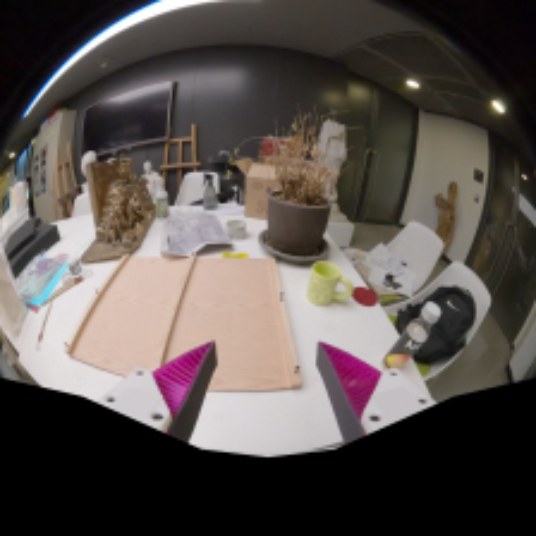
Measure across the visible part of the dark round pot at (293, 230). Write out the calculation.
Actual size ~ 18.7 cm
Opposite edges: (269, 222), (323, 232)
Size in pixels = sqrt((323 - 269)**2 + (232 - 222)**2) = 55 px
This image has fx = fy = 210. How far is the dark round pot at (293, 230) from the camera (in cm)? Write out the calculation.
Depth = focal length * actual size / size in pixels = 210 * 18.7 / 55 = 71.4 cm
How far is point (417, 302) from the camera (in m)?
0.933
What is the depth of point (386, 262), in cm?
129.9
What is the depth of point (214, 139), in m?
2.151
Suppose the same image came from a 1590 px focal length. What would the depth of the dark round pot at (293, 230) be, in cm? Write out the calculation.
Depth = focal length * actual size / size in pixels = 1590 * 18.7 / 55 = 540.6 cm
